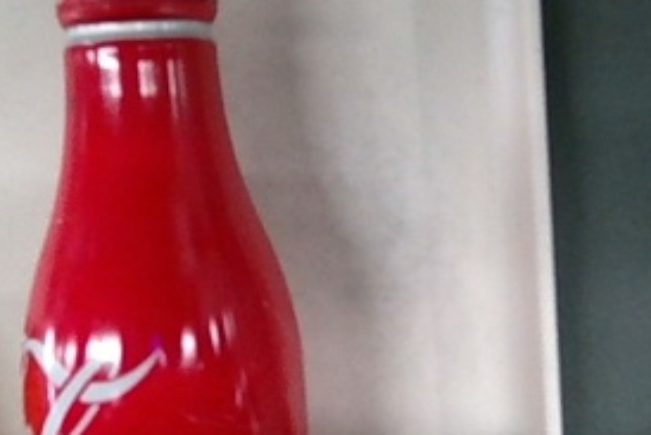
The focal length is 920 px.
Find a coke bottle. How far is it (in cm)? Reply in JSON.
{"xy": [165, 379], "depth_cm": 14.4}
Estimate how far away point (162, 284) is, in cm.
14.6
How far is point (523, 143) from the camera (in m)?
0.184
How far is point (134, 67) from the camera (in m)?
0.150
